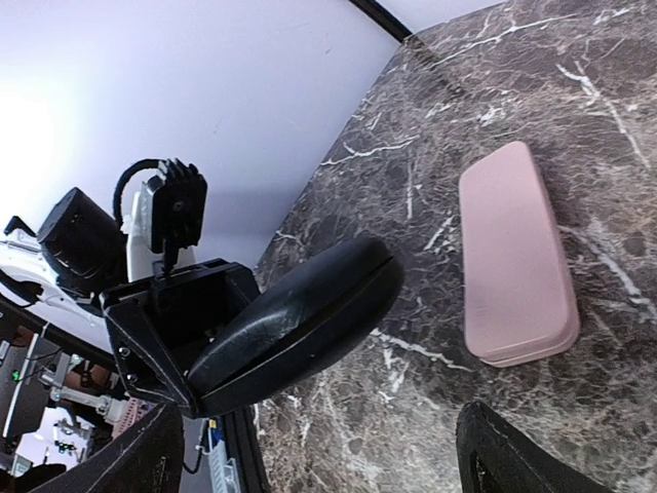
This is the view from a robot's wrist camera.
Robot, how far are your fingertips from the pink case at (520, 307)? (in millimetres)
around 144 millimetres
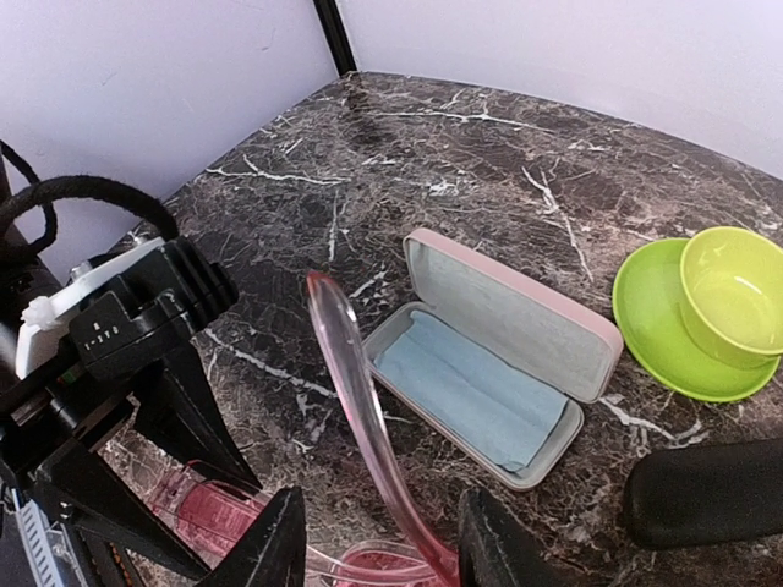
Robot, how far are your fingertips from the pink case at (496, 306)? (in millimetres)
around 184 millimetres
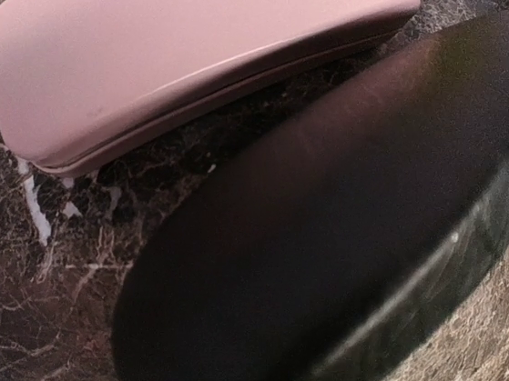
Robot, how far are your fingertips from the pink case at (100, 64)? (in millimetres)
around 102 millimetres
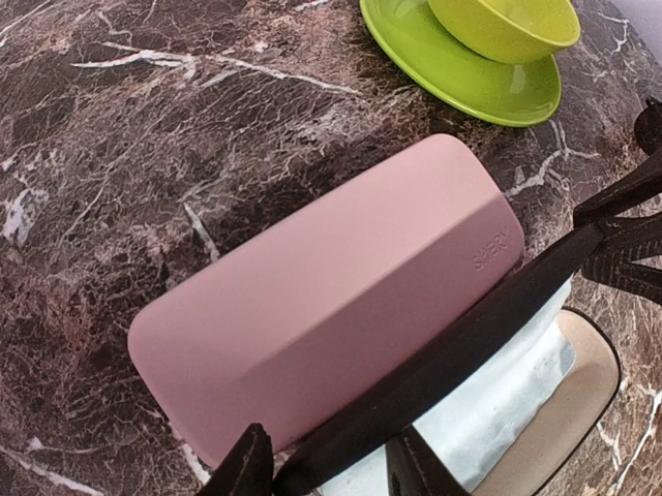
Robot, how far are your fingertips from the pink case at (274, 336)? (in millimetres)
around 38 millimetres
